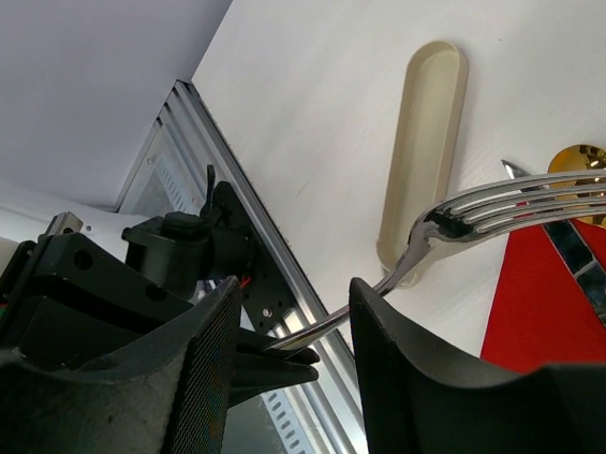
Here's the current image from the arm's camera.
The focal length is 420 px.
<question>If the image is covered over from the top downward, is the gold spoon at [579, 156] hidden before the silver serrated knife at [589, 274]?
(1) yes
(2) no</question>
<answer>1</answer>
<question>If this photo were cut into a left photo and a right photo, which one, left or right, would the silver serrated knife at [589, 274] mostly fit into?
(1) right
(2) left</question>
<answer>1</answer>
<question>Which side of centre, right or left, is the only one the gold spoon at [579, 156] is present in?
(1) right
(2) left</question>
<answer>1</answer>
